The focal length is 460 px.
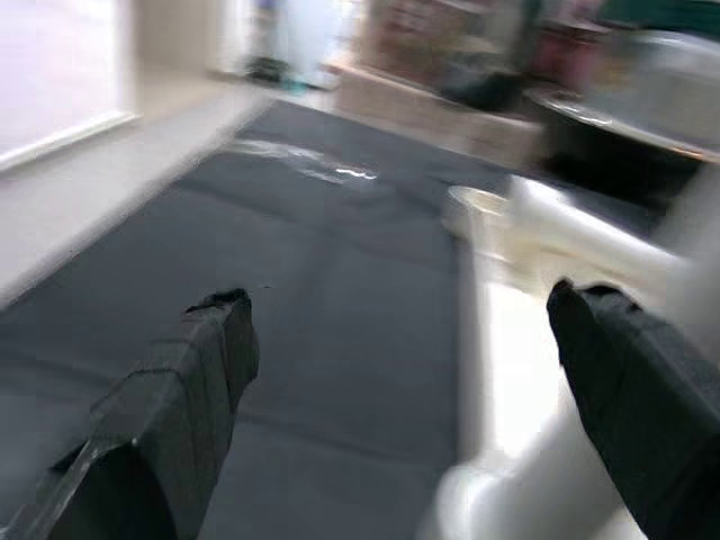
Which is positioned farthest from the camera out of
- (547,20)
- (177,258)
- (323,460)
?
(547,20)

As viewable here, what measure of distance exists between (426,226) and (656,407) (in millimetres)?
352

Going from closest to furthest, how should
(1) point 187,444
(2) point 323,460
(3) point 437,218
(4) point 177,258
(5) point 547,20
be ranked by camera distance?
1. (1) point 187,444
2. (2) point 323,460
3. (4) point 177,258
4. (3) point 437,218
5. (5) point 547,20

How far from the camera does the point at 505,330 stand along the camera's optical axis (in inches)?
10.90

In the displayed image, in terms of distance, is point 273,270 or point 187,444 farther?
point 273,270

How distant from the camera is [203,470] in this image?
0.247 ft

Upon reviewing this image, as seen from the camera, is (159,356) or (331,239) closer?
(159,356)

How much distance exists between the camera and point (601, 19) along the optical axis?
31.99 inches

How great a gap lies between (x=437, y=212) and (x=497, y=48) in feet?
2.290

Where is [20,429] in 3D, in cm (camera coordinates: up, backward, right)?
(-6.5, -17.4, -13.1)

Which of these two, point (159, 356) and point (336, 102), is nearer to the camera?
point (159, 356)

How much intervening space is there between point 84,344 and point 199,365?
0.576 feet

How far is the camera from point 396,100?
1012 millimetres

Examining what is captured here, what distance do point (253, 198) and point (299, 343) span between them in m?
0.167

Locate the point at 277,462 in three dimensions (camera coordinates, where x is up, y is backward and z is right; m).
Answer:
(-0.085, -0.189, -0.034)

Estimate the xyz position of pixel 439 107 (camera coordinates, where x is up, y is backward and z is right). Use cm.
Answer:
(34.2, -100.4, 17.9)

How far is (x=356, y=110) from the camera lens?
1.037 meters

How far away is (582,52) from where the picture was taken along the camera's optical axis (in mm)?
951

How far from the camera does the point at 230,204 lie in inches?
14.02

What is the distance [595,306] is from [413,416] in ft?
0.525

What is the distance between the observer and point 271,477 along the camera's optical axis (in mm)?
183

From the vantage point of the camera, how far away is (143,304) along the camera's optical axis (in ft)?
0.802
